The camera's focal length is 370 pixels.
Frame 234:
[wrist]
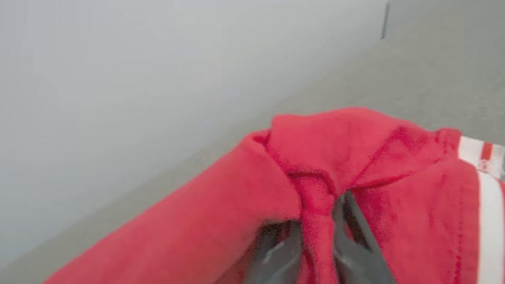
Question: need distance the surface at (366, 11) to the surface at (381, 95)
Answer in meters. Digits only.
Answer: 0.216

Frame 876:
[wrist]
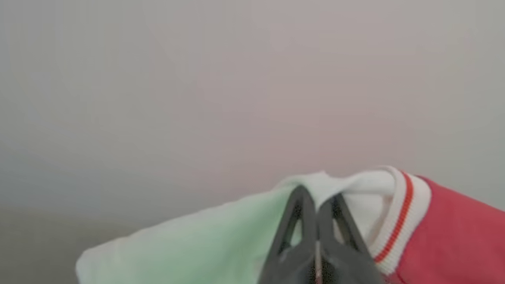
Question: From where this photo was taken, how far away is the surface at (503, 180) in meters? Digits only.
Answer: 0.471

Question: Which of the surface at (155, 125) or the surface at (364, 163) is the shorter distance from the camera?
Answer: surface at (155, 125)

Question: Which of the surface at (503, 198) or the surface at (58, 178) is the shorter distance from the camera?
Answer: surface at (58, 178)

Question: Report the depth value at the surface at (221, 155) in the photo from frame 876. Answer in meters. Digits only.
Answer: 0.382

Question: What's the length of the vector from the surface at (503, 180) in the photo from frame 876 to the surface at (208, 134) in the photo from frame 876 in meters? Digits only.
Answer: 0.410

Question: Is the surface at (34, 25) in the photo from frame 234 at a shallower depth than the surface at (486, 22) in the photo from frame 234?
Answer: yep

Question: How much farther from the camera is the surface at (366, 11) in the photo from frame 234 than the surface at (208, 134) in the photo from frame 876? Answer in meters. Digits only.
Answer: 0.150

